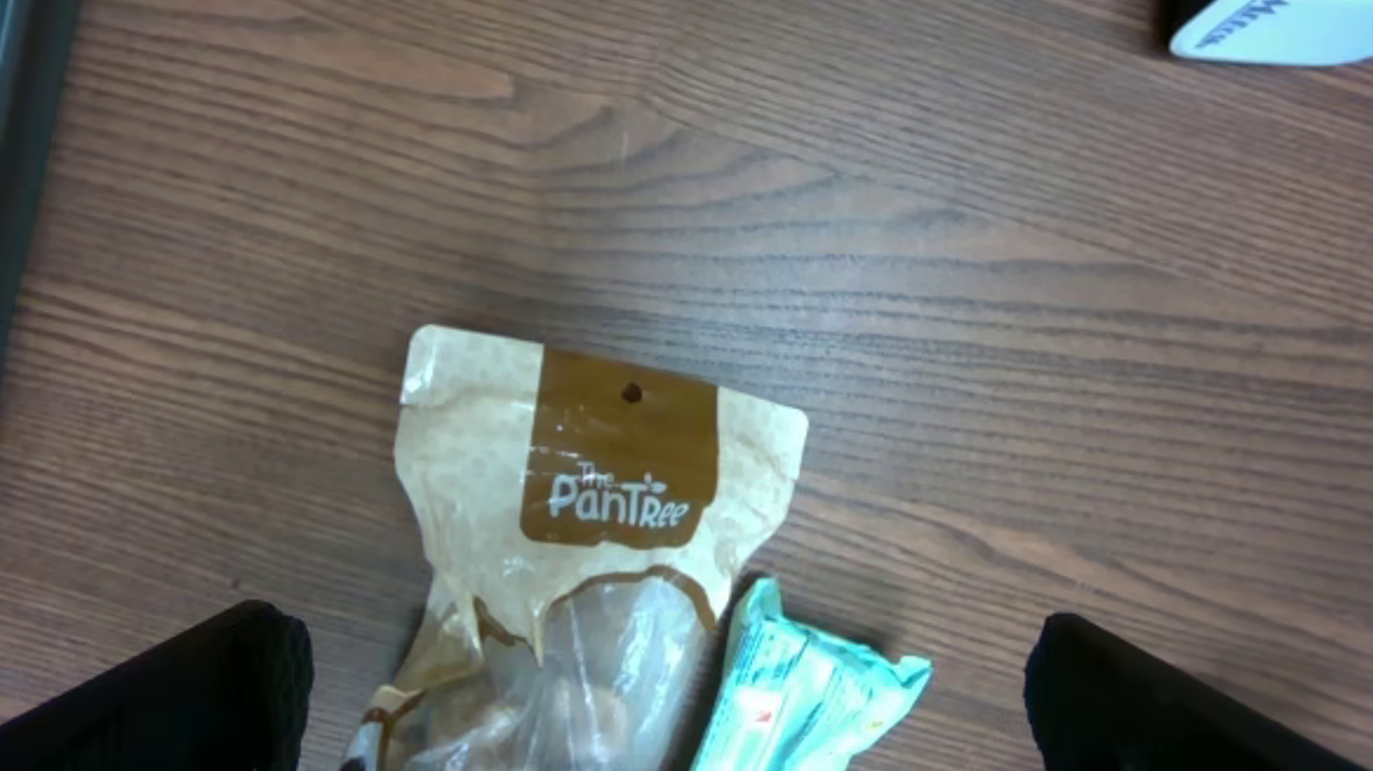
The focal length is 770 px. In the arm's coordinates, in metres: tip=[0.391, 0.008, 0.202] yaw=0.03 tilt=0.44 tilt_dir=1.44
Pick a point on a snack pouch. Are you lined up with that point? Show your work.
Snack pouch: at (598, 471)
Spot straight below the gripper: (622, 471)
Gap right in the image ≈ -0.008 m
Gap up in the image ≈ 0.000 m
Image right, in the arm's axes = (cos(yaw), sin(yaw)) = (cos(0.03), sin(0.03)) = (1.000, 0.030)
Image up, in the arm's axes = (-sin(yaw), cos(yaw)) = (-0.030, 1.000)
Move = gap right × image right + gap up × image up = -0.008 × (1.000, 0.030) + 0.000 × (-0.030, 1.000) = (-0.008, 0.000) m
Goal = tip + move = (0.391, 0.008) + (-0.008, 0.000) = (0.383, 0.008) m
Length of the move = √((-0.008)² + 0.000²) = 0.008 m
Lined up (within 0.02 m)? 0.008 < 0.02, so yes
